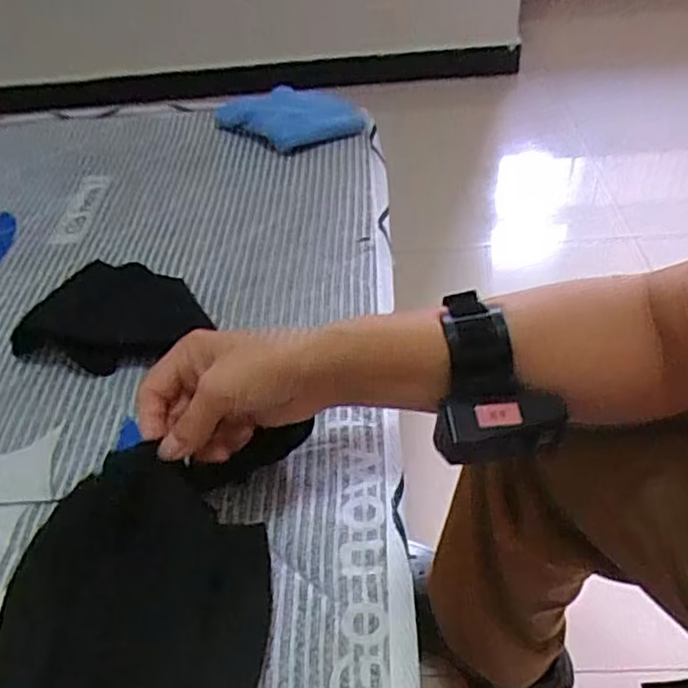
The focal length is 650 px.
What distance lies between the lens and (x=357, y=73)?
2.19 m

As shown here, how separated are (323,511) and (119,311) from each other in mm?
230

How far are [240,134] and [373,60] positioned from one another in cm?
164.4

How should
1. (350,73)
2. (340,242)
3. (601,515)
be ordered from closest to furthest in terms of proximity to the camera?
(601,515)
(340,242)
(350,73)

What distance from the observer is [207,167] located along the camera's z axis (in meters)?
0.70

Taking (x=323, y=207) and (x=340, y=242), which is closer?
(x=340, y=242)

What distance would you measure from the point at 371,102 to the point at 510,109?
1.917 feet

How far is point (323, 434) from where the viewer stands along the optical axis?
0.45 meters

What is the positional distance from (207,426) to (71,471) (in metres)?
0.15

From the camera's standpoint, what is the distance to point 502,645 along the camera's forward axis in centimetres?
62.6

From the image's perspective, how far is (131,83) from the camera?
2.15 metres

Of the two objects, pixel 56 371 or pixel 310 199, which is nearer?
pixel 56 371

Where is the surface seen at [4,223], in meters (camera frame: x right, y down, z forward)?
(-0.356, -0.126, 0.683)

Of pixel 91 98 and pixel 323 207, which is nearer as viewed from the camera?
pixel 323 207

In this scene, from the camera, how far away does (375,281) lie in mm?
566

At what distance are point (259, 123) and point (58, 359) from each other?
37.8 cm

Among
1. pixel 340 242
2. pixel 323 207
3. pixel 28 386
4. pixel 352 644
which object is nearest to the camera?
pixel 352 644

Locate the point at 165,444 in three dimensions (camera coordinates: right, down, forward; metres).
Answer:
(-0.099, 0.056, 0.361)

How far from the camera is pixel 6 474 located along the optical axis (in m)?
0.45

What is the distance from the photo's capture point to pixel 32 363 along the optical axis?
0.53 metres

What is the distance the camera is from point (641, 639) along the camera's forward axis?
0.75 m

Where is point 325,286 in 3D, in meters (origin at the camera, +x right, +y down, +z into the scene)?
(-0.016, -0.050, 0.562)

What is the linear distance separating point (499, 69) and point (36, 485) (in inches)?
79.97
